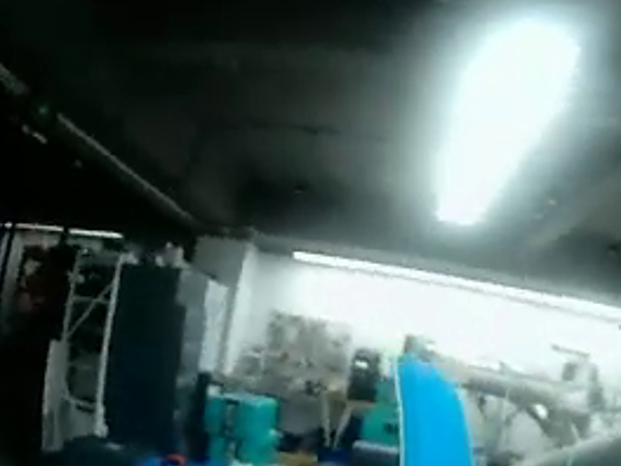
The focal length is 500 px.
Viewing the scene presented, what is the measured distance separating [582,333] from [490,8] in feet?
13.432

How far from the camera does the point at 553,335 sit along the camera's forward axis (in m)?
5.063

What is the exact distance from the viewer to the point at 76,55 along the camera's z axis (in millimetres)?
3648

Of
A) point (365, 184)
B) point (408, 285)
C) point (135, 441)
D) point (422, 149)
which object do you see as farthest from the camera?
point (408, 285)

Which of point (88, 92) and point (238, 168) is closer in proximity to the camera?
point (88, 92)

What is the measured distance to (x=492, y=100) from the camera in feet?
8.244

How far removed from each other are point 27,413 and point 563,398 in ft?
16.153

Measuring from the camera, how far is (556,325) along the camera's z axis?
16.712ft

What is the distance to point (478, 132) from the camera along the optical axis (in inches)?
112.50

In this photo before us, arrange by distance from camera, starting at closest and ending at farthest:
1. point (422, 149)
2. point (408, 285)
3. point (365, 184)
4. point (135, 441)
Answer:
point (135, 441) → point (422, 149) → point (365, 184) → point (408, 285)

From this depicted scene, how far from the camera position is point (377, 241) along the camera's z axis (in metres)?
5.795

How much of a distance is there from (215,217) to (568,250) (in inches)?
168.68

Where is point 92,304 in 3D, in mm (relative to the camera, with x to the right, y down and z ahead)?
(-2130, 550, 4468)

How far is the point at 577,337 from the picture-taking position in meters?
4.986

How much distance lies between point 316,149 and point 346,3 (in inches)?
74.64

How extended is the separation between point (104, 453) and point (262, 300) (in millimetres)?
4116

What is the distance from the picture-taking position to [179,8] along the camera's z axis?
122.27 inches

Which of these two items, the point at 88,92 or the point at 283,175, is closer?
the point at 88,92

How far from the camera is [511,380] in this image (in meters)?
1.227

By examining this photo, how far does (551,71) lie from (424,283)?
12.279 feet

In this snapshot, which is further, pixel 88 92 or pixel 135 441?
pixel 88 92

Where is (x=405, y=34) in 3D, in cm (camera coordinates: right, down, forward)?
(50.8, -126.3, 291.3)

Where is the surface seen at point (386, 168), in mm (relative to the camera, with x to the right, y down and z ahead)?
(679, -603, 4552)
